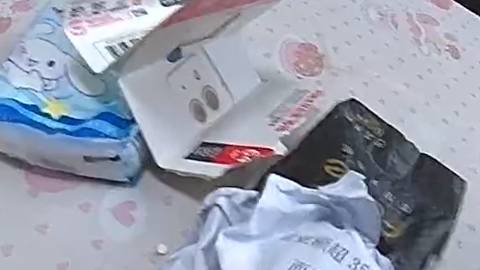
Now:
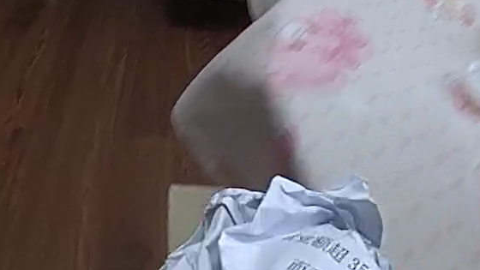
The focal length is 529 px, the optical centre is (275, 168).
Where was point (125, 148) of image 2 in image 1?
out of view
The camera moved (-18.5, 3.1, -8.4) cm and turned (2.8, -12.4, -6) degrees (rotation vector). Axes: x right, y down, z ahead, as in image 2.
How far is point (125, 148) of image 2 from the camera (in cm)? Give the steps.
In image 1: out of view, so can't triangulate
Depth by eye ≈ 86.9 cm
